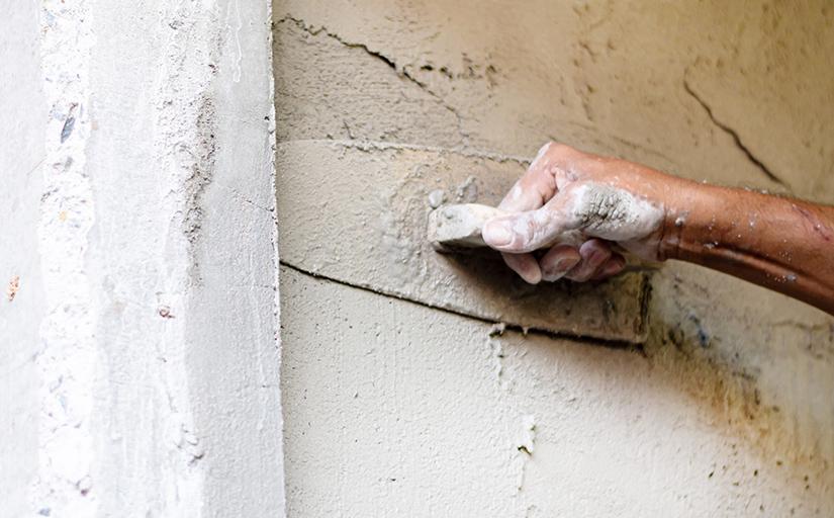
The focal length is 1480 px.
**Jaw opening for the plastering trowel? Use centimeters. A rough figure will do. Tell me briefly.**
The plastering trowel: about 10 cm.

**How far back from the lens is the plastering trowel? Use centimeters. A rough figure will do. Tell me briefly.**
Estimated at 97 cm.

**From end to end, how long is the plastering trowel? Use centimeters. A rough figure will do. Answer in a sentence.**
My estimate is 26 cm.

